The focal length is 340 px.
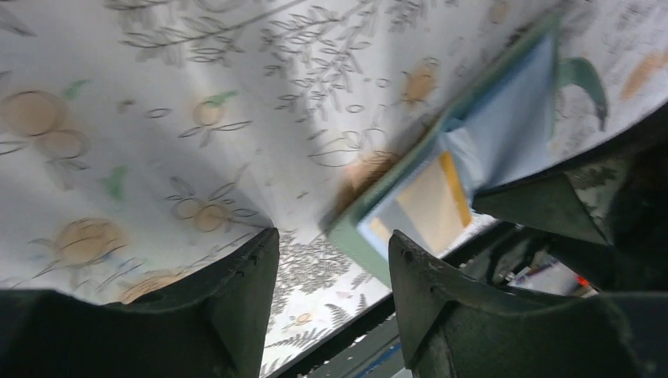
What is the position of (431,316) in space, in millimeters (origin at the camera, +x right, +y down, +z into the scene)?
(21, 28, 76)

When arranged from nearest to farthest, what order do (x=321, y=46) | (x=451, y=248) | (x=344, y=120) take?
(x=321, y=46)
(x=344, y=120)
(x=451, y=248)

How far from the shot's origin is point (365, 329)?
0.856ft

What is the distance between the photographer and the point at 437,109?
0.535ft

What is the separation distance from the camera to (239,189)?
0.13m

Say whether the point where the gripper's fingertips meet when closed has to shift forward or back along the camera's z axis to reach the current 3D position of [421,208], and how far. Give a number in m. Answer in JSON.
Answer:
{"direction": "forward", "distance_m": 0.038}

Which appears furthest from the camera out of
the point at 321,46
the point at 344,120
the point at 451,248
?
the point at 451,248

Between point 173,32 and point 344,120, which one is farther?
point 344,120

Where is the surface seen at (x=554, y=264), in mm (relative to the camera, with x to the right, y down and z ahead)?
(277, 91, 424)

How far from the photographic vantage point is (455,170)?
18.7cm

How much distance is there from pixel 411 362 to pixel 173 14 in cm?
11.5

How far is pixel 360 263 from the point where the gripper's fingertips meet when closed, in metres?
0.06

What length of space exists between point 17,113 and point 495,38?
0.18m

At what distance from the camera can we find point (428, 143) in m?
0.17

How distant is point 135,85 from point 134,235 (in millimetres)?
53

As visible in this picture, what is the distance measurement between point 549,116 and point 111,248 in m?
0.24

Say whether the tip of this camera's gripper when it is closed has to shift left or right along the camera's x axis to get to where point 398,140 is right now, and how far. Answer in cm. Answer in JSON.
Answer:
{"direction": "right", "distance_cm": 3.2}

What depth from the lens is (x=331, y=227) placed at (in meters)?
0.17

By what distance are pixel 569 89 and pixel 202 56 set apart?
23.0cm

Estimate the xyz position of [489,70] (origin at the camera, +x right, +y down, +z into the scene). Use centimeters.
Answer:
(7.7, -6.1, 16.8)

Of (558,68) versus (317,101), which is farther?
(558,68)

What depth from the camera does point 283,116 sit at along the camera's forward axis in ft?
0.40

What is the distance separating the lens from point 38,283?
108mm

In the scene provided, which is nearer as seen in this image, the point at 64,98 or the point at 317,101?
the point at 64,98

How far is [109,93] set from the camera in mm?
90

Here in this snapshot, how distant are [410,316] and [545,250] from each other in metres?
0.32

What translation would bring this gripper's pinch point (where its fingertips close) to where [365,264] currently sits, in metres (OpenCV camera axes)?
(0.019, 0.023, 0.050)
